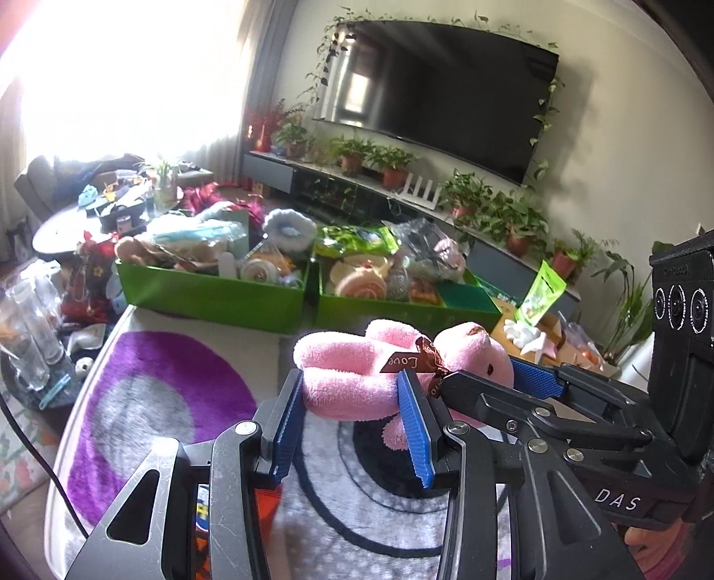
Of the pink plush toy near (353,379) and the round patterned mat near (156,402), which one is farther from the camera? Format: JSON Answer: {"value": "round patterned mat"}
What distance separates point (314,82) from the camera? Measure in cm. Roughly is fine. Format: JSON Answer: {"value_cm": 167}
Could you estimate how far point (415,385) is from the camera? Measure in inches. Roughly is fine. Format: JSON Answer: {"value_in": 4}
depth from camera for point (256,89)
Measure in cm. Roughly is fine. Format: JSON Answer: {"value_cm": 185}
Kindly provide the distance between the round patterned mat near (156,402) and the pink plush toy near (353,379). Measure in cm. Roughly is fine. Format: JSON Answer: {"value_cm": 24}
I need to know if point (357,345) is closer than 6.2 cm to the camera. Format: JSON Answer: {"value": false}
